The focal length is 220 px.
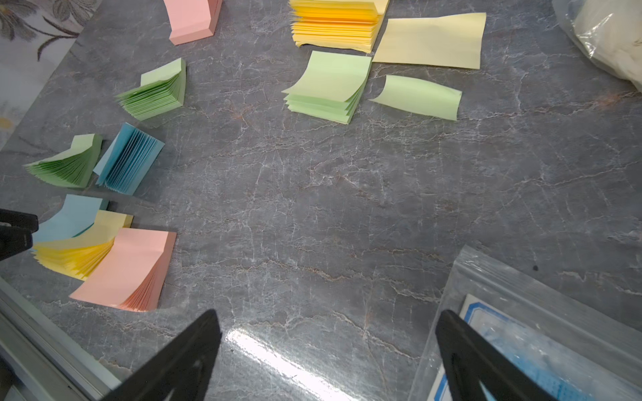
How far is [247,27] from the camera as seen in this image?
35.4 centimetres

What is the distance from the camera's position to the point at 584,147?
0.597ft

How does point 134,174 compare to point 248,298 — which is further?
point 134,174

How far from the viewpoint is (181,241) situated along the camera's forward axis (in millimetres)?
264

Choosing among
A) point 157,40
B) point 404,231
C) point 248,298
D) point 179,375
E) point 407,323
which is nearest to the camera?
point 179,375

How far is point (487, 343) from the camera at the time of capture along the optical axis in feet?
0.251

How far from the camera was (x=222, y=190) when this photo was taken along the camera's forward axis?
0.269 m

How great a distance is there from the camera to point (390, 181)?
0.711ft

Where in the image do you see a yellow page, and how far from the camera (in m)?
(430, 40), 0.249 m

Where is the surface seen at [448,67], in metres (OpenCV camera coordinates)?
(0.128, -0.125, 0.237)

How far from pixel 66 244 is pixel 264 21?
1.246 feet

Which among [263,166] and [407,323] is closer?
[407,323]

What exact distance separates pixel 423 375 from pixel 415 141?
183 mm

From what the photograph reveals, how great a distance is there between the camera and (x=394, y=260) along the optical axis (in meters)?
0.195

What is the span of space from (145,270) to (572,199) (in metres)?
0.401

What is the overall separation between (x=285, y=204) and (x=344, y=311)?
11.3 centimetres

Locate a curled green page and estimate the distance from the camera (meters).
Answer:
(417,97), 0.232 meters

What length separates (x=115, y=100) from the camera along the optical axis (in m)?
0.396

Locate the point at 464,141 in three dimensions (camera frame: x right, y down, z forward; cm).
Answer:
(12.8, -4.6, 20.9)
